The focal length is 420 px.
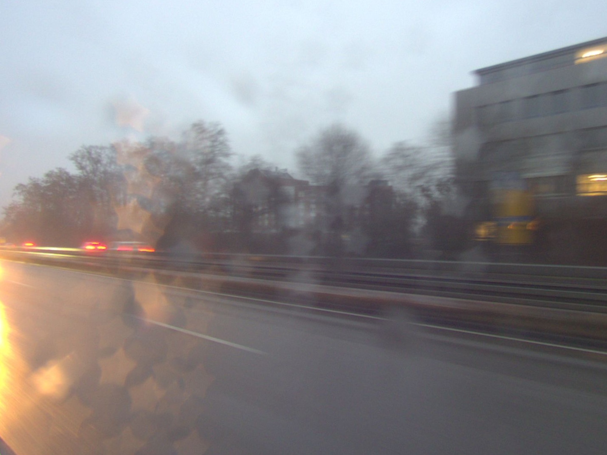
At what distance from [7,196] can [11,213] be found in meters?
0.15

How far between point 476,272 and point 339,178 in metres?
30.8

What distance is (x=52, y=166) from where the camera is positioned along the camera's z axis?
368cm

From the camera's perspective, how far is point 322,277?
11128mm

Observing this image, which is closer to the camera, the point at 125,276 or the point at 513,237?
the point at 125,276

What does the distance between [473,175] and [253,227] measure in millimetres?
21382

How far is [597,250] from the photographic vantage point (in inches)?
876

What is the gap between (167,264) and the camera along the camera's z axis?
17.5 meters

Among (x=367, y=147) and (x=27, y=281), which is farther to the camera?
(x=367, y=147)

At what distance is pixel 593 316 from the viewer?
7.16m

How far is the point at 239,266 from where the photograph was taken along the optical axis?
15298 mm

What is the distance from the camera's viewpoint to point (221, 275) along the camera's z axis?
1446 centimetres

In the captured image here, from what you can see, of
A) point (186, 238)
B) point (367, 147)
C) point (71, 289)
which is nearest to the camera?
point (71, 289)

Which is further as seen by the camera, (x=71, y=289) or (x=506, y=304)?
(x=71, y=289)

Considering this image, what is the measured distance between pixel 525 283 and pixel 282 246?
3221 cm

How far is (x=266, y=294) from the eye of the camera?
40.4 feet

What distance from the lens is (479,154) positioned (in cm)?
2902

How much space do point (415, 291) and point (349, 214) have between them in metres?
25.4

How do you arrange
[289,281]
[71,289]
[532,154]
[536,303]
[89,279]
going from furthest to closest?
1. [532,154]
2. [89,279]
3. [71,289]
4. [289,281]
5. [536,303]

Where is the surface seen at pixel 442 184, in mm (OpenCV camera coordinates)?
(10671, -3175, 32073)

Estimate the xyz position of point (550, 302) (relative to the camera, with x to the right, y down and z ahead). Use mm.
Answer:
(4326, 1277, 7210)

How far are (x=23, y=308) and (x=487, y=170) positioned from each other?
28912 mm

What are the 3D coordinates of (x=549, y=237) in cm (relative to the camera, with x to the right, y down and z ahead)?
(1525, 60, 2554)
